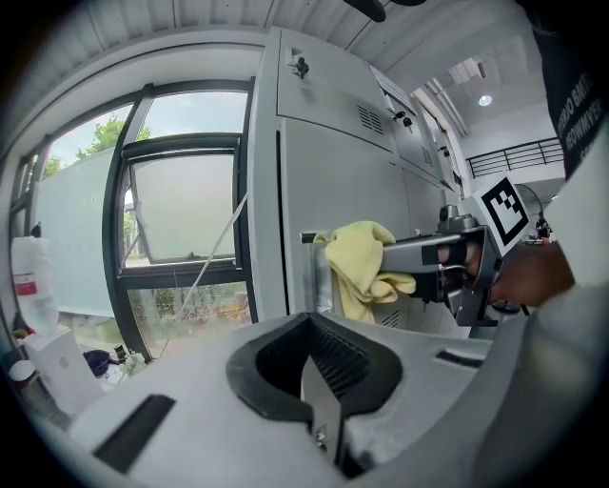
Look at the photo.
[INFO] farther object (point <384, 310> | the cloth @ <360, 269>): point <384, 310>
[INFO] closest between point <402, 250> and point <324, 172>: point <402, 250>
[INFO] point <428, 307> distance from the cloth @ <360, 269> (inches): 16.3
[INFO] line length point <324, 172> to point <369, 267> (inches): 5.5
